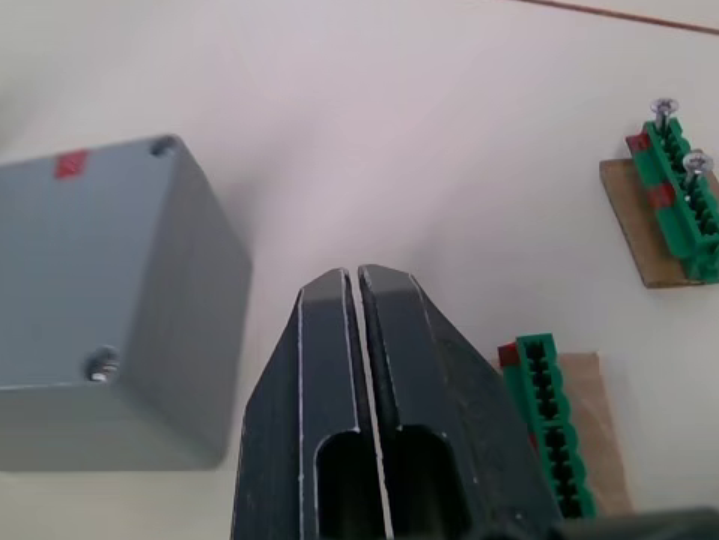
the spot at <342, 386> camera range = 0.070 m
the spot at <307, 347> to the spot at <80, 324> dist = 0.073 m
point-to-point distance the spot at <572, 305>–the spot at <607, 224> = 0.032 m
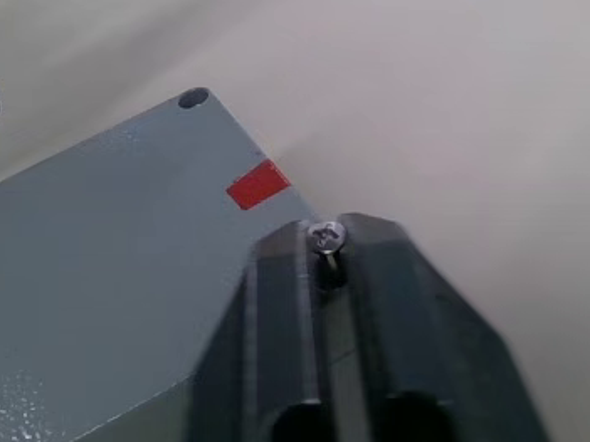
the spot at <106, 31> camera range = 0.297 m
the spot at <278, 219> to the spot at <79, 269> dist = 0.036 m
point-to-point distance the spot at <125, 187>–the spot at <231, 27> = 0.164 m
